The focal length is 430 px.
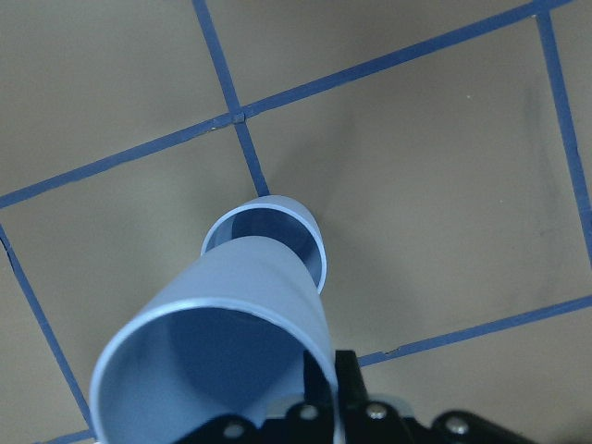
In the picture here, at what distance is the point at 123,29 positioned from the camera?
33.7cm

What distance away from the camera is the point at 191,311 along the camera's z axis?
0.716 feet

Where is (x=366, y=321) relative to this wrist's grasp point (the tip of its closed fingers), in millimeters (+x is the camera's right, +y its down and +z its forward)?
(46, 30, 215)

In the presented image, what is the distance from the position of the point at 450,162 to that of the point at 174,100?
227 millimetres

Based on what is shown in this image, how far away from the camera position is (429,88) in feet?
1.083

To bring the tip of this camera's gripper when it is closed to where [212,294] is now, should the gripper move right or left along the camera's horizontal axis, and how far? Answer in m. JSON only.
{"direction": "left", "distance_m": 0.039}

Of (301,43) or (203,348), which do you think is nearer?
(203,348)

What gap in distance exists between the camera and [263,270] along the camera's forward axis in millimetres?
177

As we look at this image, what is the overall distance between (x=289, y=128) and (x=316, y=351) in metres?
0.240

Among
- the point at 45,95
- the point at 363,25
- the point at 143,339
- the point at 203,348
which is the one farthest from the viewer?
the point at 45,95

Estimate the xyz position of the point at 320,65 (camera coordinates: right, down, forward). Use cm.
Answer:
(1.5, -12.0, 33.3)

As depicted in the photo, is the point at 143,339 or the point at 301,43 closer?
the point at 143,339

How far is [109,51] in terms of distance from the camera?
342 millimetres

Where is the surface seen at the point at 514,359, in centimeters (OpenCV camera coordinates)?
(18.6, 12.2, 37.2)

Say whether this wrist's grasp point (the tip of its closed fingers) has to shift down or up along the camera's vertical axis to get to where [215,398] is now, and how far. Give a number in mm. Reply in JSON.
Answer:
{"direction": "down", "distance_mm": 20}

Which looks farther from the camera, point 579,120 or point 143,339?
point 579,120

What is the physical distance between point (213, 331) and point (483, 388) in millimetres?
277

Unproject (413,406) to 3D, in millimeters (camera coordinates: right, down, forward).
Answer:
(102, 170, 387)

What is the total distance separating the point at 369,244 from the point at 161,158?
0.189 m

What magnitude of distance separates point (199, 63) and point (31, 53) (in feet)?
0.458

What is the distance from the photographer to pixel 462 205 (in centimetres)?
34.7

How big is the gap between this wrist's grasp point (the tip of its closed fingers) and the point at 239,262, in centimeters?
6.1

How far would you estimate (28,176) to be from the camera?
37.0cm

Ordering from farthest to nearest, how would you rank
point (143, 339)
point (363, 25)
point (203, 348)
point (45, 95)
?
point (45, 95), point (363, 25), point (203, 348), point (143, 339)

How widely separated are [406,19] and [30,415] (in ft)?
1.644

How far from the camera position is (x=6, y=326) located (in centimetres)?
40.3

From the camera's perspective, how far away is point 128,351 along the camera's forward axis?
16.1cm
